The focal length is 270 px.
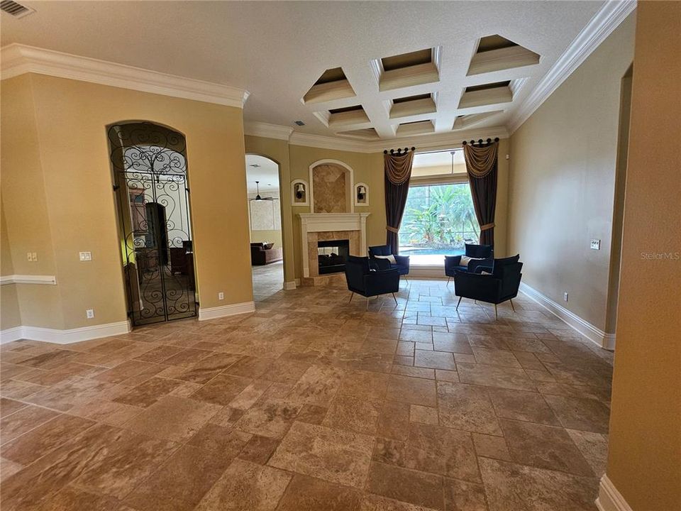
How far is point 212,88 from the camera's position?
388 cm

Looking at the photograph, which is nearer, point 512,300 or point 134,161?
point 134,161

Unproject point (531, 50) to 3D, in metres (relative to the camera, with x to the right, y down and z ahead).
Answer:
(2.26, -2.43, 3.23)

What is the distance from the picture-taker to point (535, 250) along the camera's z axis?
470 cm

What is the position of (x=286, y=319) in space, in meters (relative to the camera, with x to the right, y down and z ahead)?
(-0.82, 0.96, 4.15)

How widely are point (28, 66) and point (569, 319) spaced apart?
284 inches

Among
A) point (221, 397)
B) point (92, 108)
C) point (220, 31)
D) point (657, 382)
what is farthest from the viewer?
point (92, 108)

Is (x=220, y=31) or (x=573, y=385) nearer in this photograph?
(x=573, y=385)

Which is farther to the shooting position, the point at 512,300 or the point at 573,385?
the point at 512,300

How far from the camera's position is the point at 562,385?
2.32 metres

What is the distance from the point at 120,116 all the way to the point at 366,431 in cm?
453

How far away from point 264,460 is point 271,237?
440 inches

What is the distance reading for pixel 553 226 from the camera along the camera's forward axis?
4.01 m

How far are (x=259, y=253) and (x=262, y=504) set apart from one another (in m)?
9.00

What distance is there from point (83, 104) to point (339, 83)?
3.39 meters

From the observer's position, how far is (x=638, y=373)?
1.16 meters

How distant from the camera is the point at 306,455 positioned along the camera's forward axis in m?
1.68

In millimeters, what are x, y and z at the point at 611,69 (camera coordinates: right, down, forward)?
(2766, -1903, 2793)

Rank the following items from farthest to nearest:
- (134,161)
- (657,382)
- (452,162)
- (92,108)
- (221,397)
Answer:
(452,162)
(134,161)
(92,108)
(221,397)
(657,382)

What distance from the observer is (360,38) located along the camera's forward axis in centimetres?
298

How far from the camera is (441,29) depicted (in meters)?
2.87

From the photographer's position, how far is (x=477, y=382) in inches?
94.7

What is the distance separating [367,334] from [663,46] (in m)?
3.19
